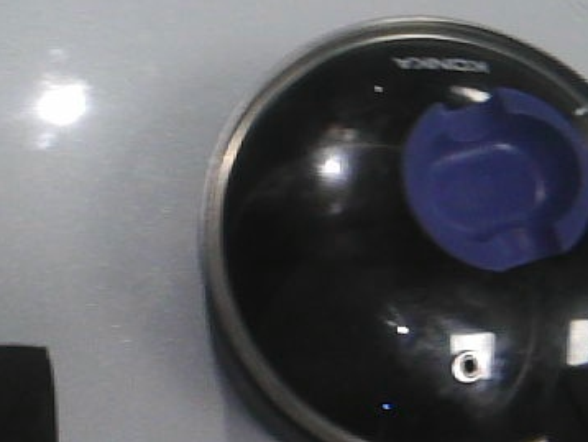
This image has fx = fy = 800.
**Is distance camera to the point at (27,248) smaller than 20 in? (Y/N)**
Y.

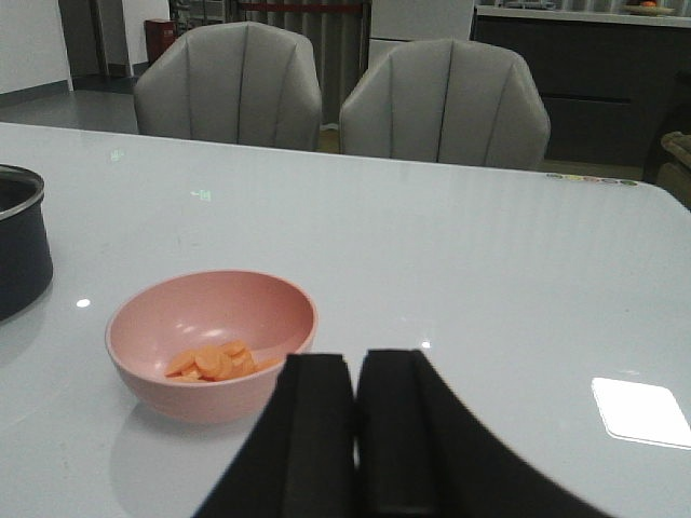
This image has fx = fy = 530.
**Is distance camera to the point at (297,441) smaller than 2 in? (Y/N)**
N.

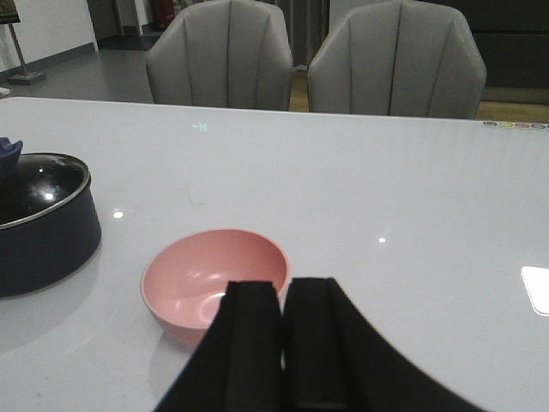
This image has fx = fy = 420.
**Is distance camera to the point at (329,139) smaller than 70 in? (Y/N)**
Y.

